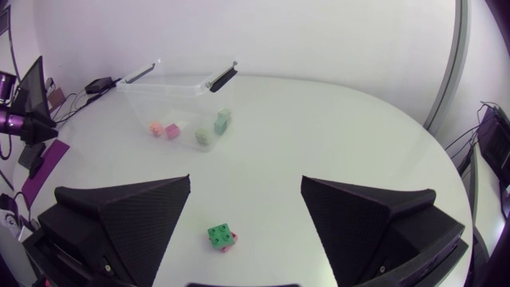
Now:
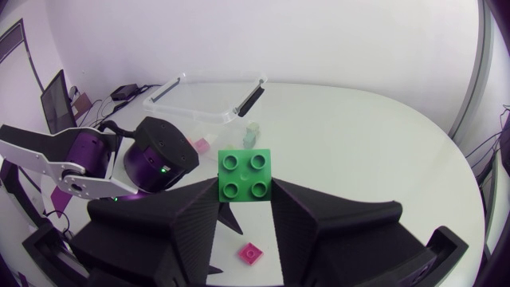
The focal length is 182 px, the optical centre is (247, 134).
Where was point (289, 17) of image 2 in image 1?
[266, 11]
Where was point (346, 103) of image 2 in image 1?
[319, 95]
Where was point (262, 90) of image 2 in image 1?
[235, 72]
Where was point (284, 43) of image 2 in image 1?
[260, 37]
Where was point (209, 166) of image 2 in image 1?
[179, 149]
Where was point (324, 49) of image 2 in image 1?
[299, 43]
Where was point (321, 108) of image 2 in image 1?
[294, 98]
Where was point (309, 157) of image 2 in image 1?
[282, 142]
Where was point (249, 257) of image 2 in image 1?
[221, 243]
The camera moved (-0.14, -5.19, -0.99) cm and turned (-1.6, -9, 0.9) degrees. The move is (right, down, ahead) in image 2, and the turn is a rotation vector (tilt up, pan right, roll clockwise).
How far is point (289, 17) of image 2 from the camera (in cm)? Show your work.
In image 1: (266, 11)
Lens distortion: too large to triangulate
Estimated depth ≈ 53.7 cm
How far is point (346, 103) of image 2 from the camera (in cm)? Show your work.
In image 1: (319, 95)
Lens distortion: too large to triangulate
Estimated depth ≈ 55.7 cm
